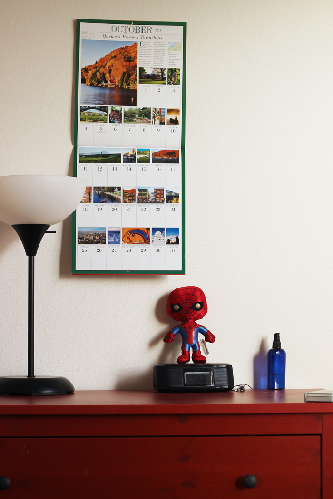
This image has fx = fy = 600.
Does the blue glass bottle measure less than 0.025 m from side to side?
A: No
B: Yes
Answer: A
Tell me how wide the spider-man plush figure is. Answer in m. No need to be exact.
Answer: 0.1 m
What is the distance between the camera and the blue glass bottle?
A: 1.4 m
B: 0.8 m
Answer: A
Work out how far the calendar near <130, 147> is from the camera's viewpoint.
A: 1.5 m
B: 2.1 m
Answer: A
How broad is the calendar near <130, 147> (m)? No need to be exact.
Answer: 0.3 m
